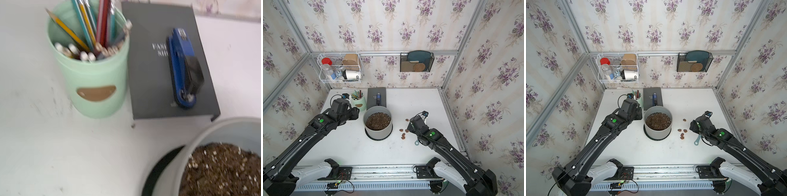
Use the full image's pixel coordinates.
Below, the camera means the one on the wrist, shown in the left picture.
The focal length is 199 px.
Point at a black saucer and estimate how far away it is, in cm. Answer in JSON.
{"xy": [145, 193], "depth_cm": 34.2}
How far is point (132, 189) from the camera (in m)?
0.345
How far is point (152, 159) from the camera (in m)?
0.369
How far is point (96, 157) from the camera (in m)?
0.352
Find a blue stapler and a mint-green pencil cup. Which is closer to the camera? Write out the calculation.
Blue stapler: at (182, 67), depth ≈ 36.1 cm
Mint-green pencil cup: at (94, 83), depth ≈ 27.6 cm
Compare the depths: 27.6 < 36.1
Closer to the camera: mint-green pencil cup
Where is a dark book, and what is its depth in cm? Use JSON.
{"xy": [150, 76], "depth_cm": 38.4}
